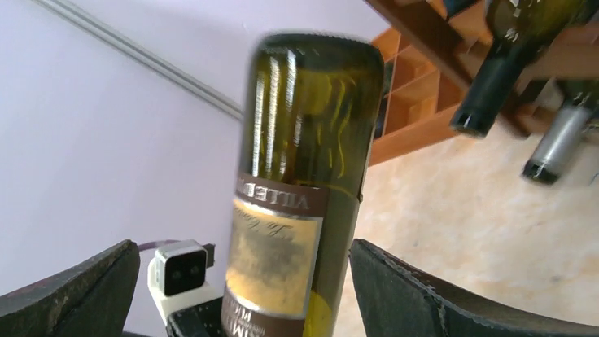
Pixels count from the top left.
Along the gripper's pointing direction, the brown label seen at (x=278, y=209) lies ahead of the fingertips by 31 millimetres.
From the hand's current position, the bottle seen at (x=561, y=140) is to the right.
Relative to the jaws, the side-to-side position of the brown label seen at (x=278, y=209) is 16 millimetres right.
The bottle seen at (x=561, y=140) lies ahead of the gripper tips, along the gripper axis, by 161 millimetres.
